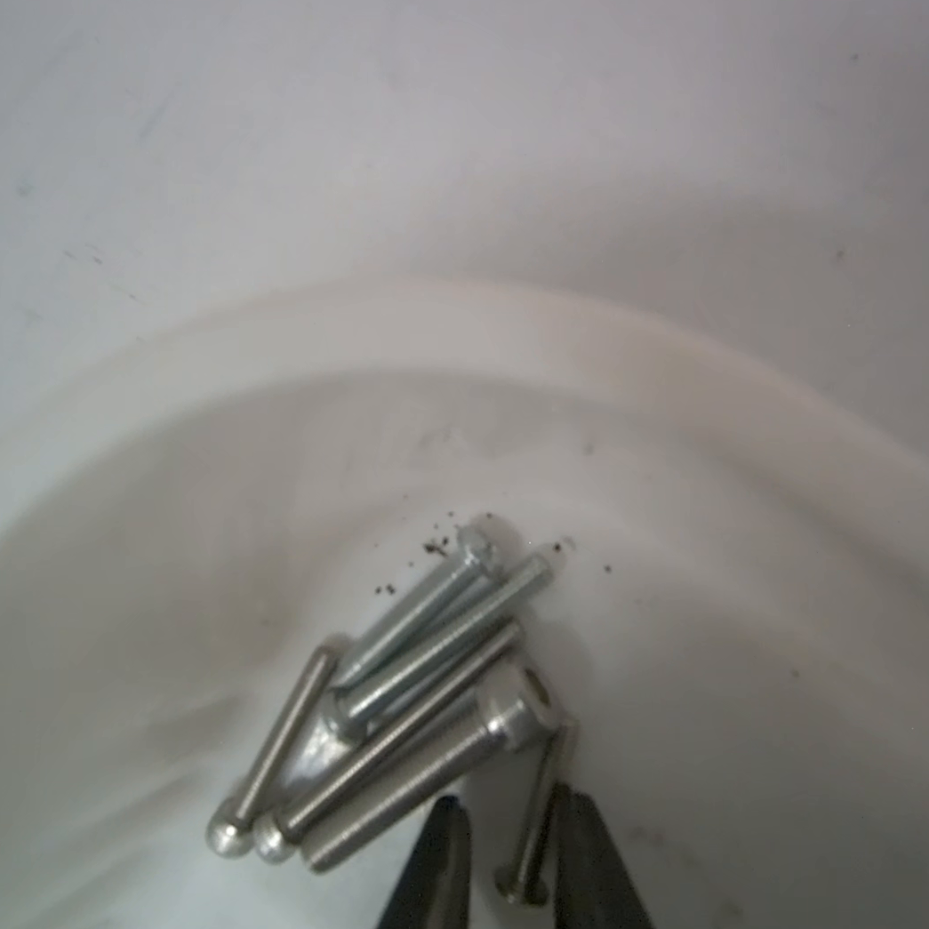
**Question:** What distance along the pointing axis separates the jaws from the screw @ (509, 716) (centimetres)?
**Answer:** 0.7 centimeters

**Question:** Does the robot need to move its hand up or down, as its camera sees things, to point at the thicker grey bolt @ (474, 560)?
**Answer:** up

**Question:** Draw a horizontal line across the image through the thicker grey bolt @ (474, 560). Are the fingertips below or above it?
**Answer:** below

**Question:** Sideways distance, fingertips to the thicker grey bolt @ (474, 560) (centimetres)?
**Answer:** left: 0.4 centimeters

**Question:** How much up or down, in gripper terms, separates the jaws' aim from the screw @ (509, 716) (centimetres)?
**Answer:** up: 1.6 centimeters

